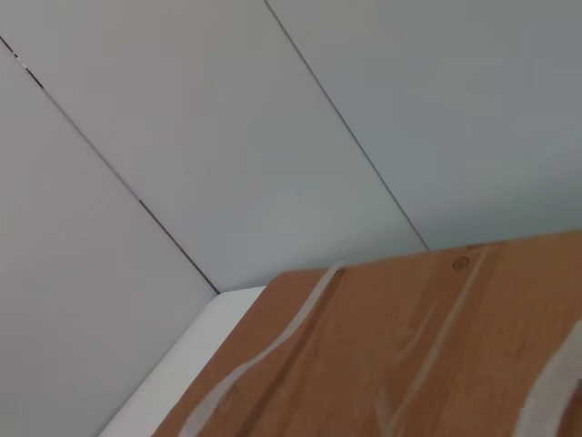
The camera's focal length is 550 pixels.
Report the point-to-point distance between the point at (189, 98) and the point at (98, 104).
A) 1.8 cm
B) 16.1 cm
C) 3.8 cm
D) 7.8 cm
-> B) 16.1 cm
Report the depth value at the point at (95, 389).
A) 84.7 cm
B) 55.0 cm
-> A) 84.7 cm
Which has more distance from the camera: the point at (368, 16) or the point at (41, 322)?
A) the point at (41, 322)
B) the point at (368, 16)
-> A) the point at (41, 322)
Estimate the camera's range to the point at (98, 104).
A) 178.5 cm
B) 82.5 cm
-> B) 82.5 cm
